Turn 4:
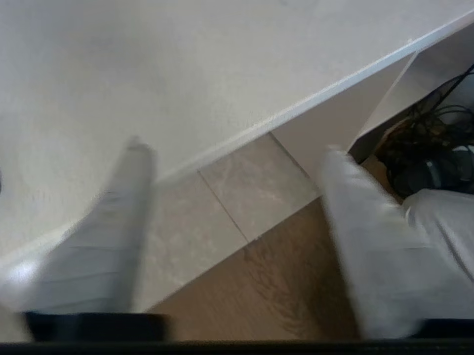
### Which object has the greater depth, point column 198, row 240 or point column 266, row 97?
Point column 198, row 240.

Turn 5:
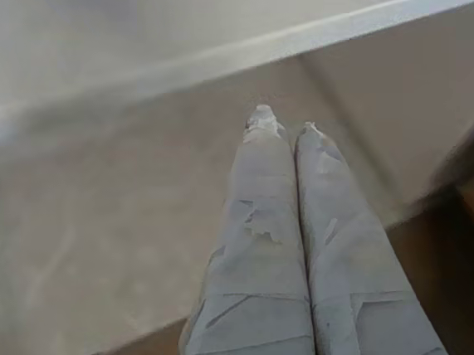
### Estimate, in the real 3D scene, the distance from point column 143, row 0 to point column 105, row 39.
Around 56 millimeters.

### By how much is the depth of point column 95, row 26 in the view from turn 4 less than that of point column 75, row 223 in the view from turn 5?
731 millimeters.

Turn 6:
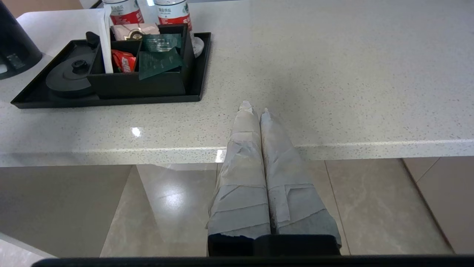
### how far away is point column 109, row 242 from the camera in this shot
Around 1171 millimeters.

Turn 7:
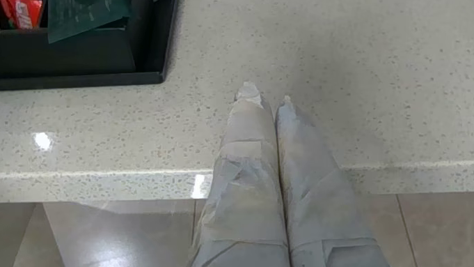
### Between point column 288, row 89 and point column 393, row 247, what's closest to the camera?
Point column 288, row 89.

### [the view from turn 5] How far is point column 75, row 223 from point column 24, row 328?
Around 266 millimeters.

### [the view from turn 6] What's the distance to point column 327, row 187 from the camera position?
Around 1265 millimeters.

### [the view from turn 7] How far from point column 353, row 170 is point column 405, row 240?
Around 1050 millimeters.

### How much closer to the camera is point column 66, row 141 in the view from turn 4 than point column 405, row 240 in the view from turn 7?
804 millimeters.

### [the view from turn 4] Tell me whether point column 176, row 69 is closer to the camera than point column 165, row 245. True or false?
True.

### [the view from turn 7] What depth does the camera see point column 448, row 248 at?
Around 1270 millimeters.

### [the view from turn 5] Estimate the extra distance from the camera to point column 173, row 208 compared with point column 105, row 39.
Around 908 millimeters.

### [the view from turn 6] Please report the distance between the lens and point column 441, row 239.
Around 1095 millimeters.

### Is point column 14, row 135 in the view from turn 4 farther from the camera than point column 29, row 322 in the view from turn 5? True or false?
False.

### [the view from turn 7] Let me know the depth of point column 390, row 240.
Around 1280 millimeters.

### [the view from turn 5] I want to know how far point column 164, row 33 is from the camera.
Around 472 millimeters.

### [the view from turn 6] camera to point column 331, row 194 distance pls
Around 1247 millimeters.

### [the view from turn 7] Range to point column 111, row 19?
Around 387 millimeters.

